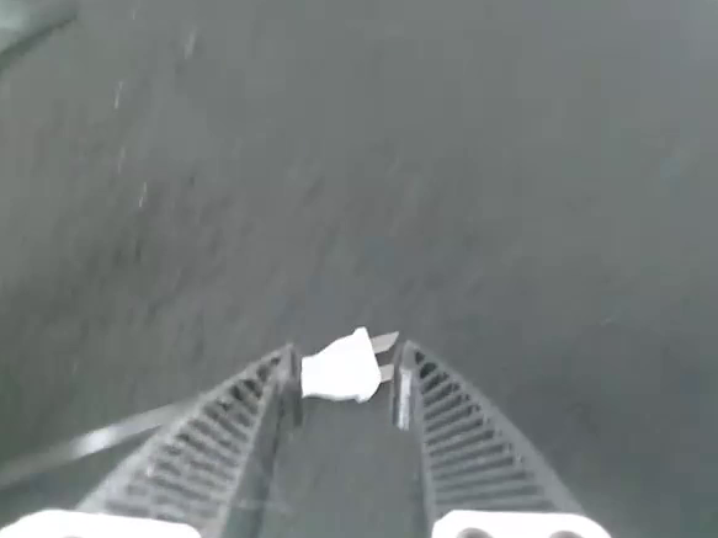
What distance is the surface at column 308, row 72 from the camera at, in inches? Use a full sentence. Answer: The camera depth at the surface at column 308, row 72 is 10.7 in.
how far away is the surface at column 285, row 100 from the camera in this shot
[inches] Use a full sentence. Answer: The z-distance from the camera to the surface at column 285, row 100 is 10.4 in.
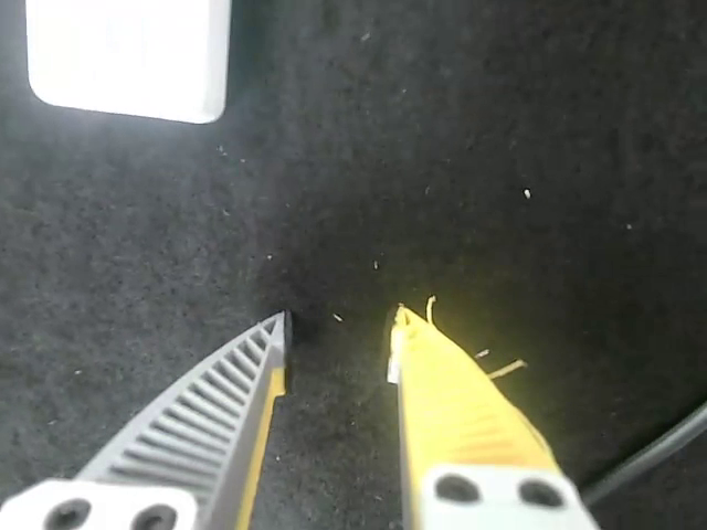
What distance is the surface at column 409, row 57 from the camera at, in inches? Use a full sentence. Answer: The camera depth at the surface at column 409, row 57 is 4.7 in.
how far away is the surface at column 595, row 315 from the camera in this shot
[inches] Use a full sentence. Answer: The z-distance from the camera to the surface at column 595, row 315 is 5.4 in.
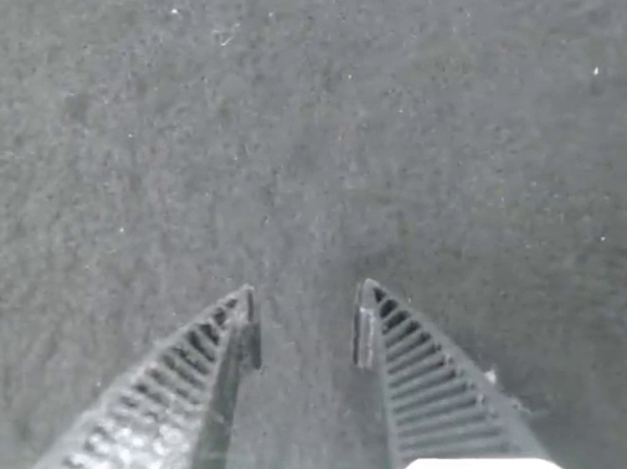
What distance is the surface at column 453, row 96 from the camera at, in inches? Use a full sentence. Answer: The camera depth at the surface at column 453, row 96 is 6.2 in.
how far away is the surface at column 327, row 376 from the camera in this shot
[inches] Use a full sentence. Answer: The z-distance from the camera to the surface at column 327, row 376 is 5.8 in.
